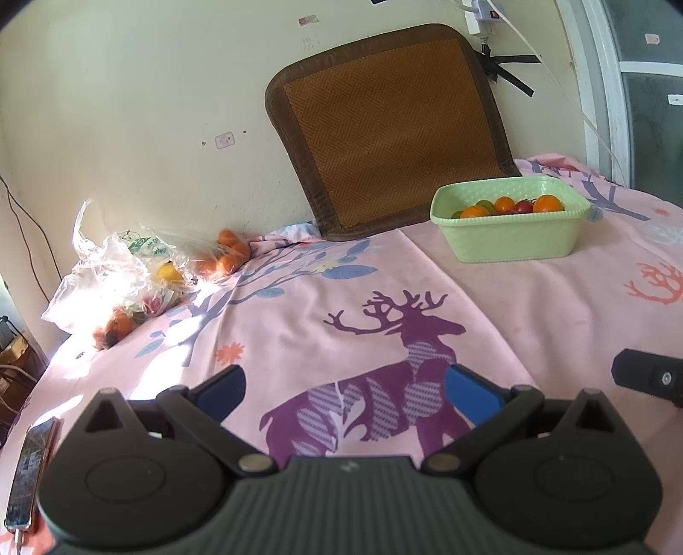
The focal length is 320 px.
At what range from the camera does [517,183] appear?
1.220 feet

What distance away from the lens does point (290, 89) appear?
432 mm

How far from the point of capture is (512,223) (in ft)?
0.842

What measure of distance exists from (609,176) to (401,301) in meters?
0.640

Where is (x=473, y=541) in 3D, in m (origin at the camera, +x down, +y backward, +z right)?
(0.040, -0.037, 0.020)

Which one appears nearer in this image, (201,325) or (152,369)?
(152,369)

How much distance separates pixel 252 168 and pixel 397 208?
0.261 metres

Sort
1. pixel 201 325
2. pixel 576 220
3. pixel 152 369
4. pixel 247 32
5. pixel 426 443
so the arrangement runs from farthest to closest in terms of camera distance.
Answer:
pixel 247 32
pixel 201 325
pixel 152 369
pixel 576 220
pixel 426 443

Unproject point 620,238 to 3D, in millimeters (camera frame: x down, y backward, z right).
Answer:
(-63, -262, 311)

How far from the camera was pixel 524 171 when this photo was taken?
50.0 cm

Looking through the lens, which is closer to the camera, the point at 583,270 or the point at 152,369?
the point at 583,270

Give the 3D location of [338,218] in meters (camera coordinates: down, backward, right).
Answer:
(-0.129, -0.541, -0.019)

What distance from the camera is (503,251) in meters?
0.284

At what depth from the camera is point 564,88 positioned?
0.456 metres

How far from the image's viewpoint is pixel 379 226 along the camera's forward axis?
1.567 ft

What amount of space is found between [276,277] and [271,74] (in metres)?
0.347

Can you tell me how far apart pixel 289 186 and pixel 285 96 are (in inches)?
6.31

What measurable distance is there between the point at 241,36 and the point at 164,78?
0.509 ft

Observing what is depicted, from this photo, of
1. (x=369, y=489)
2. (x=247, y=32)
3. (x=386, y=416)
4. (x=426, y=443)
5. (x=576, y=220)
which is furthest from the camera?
(x=247, y=32)

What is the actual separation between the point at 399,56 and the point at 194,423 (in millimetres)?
562

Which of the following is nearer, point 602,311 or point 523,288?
point 602,311

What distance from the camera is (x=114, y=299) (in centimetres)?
41.0

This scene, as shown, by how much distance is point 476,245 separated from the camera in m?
0.289
